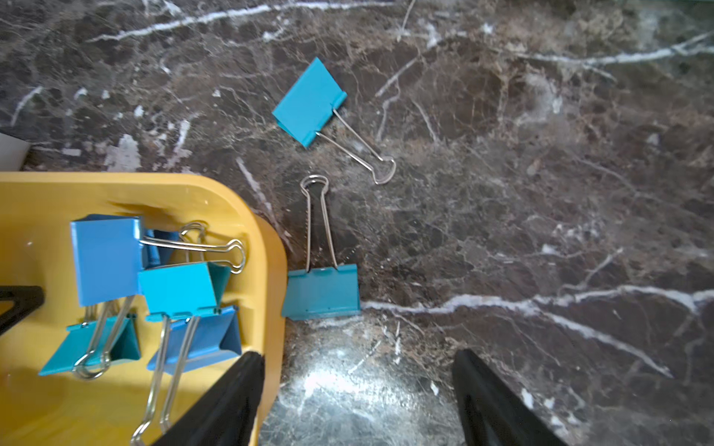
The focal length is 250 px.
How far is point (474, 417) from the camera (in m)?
0.082
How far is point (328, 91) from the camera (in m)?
0.189
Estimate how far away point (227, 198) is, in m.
0.128
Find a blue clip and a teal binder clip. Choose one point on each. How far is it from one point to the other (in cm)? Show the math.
Blue clip: pixel (216, 338), depth ≈ 15.9 cm
Teal binder clip: pixel (323, 290), depth ≈ 17.0 cm
Difference across the image ≈ 7.1 cm
Depth difference = 17.0 - 15.9 = 1.1 cm
Straight-line distance = √(difference across the image² + depth difference²) = √(7.1² + 1.1²) = 7.2 cm
